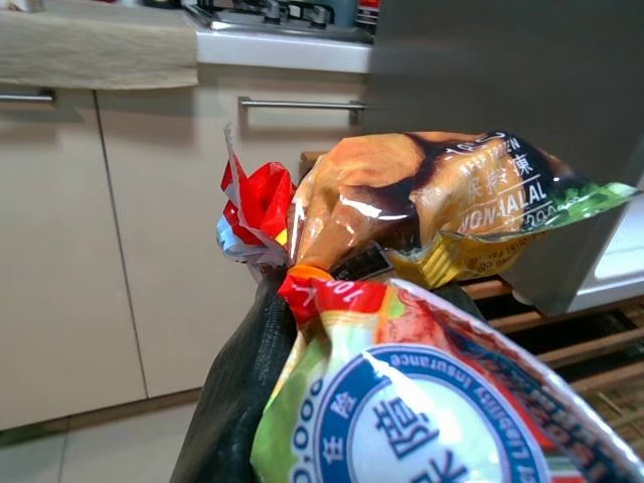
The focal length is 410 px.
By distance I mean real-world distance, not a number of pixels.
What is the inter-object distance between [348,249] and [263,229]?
0.80 inches

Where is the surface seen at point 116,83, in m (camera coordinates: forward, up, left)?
(0.507, 0.191, 0.254)

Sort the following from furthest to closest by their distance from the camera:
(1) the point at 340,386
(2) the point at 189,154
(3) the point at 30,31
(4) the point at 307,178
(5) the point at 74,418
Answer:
(5) the point at 74,418 > (2) the point at 189,154 > (3) the point at 30,31 > (4) the point at 307,178 > (1) the point at 340,386

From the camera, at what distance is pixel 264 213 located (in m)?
0.08

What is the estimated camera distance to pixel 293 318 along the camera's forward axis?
65 mm

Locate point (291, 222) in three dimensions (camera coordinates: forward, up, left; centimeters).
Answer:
(7.5, 0.2, 0.5)

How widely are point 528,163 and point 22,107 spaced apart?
0.61 m

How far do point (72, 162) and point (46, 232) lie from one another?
12.1 cm

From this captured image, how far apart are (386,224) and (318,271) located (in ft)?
0.04

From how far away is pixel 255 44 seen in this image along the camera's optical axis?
0.55m

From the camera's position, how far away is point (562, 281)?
34.9cm

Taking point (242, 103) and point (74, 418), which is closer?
point (242, 103)

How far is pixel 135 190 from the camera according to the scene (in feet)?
2.00

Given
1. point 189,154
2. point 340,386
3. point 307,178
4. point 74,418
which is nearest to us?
point 340,386

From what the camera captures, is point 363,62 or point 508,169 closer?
point 508,169

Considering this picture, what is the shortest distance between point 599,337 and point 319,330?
1.426ft

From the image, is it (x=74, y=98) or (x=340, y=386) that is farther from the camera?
(x=74, y=98)

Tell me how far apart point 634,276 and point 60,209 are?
0.72 meters

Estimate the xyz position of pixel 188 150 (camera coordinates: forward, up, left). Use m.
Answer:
(0.604, 0.127, 0.195)

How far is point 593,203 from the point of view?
2.99 inches

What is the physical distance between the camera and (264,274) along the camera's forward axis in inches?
3.23

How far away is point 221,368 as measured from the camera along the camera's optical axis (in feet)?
0.22

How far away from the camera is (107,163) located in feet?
1.89
